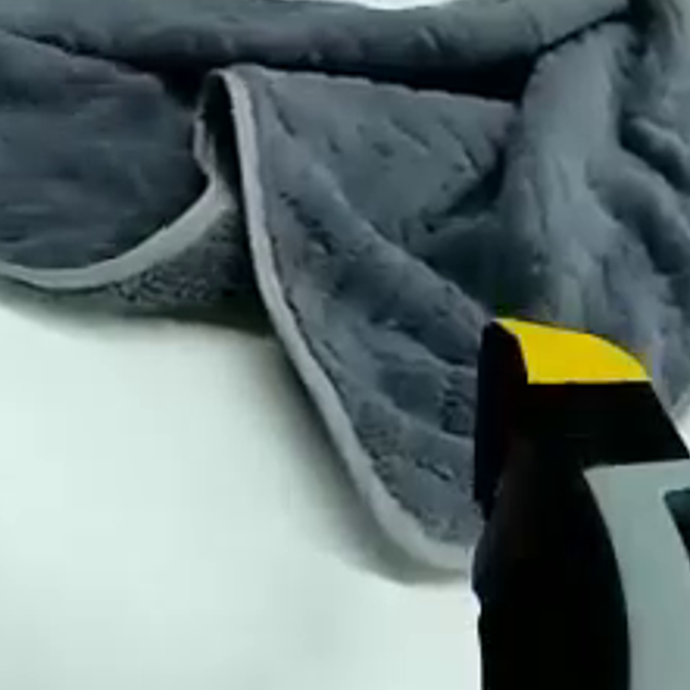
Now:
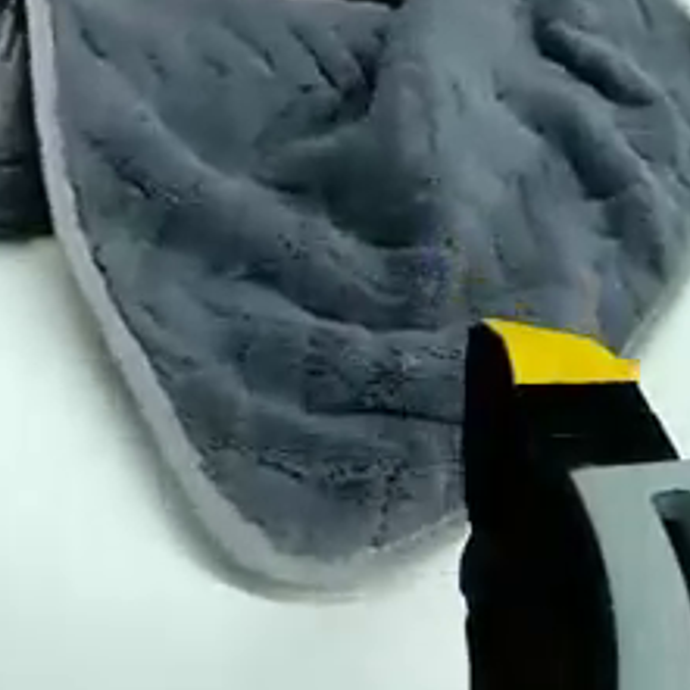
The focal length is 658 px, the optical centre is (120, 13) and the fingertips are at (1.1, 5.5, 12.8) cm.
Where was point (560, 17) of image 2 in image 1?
[642, 112]
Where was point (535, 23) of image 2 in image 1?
[621, 116]
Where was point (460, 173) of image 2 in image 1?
[565, 249]
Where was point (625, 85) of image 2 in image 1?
out of view
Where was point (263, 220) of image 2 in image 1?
[418, 285]
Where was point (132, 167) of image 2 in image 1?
[321, 229]
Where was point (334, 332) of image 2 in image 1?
[463, 376]
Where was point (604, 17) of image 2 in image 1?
[678, 112]
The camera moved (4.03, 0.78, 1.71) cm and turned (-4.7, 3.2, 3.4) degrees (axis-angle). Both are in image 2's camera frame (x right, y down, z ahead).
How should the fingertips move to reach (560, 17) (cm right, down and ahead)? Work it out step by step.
Same point in image 1: (642, 112)
Lens distortion: too large to triangulate
Depth ≈ 22.3 cm
Right of the camera ≈ 17.8 cm
Down from the camera ≈ 0.1 cm
From the fingertips = (right, down, depth) − fingertips = (17.8, 0.1, 22.3) − (1.1, 5.5, 12.8) = (16.7, -5.4, 9.5) cm
Between the fingers? no
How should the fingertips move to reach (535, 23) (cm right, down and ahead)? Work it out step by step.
Same point in image 1: (621, 116)
Lens distortion: too large to triangulate
Depth ≈ 22.6 cm
Right of the camera ≈ 16.6 cm
Down from the camera ≈ 0.4 cm
From the fingertips = (right, down, depth) − fingertips = (16.6, 0.4, 22.6) − (1.1, 5.5, 12.8) = (15.5, -5.1, 9.8) cm
Between the fingers? no
